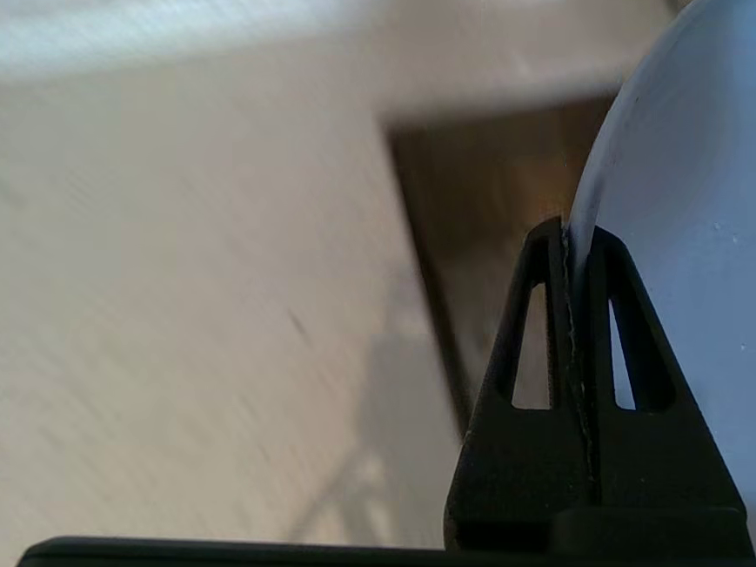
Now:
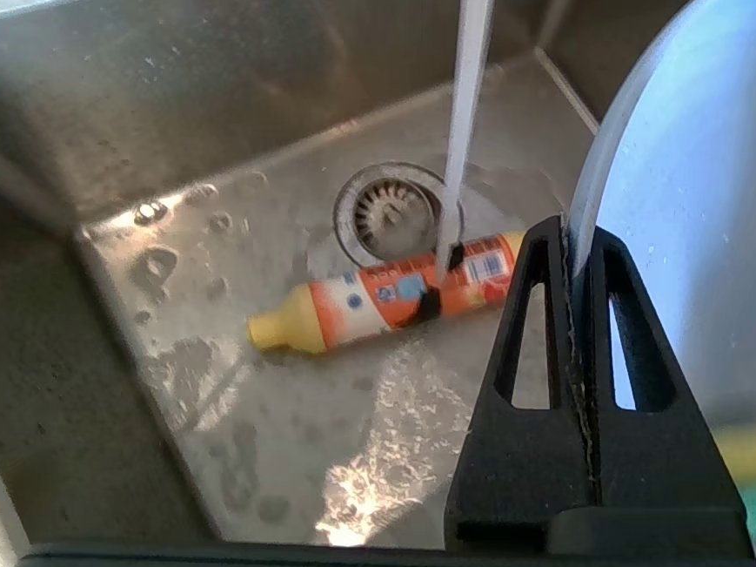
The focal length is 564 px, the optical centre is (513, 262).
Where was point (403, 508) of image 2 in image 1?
out of view
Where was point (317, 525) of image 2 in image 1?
out of view
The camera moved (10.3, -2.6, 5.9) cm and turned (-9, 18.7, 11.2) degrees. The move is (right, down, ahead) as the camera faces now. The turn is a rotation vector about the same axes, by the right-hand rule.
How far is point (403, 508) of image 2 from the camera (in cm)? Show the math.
Match in image 1: out of view, so can't triangulate
Depth ≈ 43.6 cm
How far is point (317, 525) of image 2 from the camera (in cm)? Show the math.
Match in image 1: out of view, so can't triangulate
Depth ≈ 41.9 cm
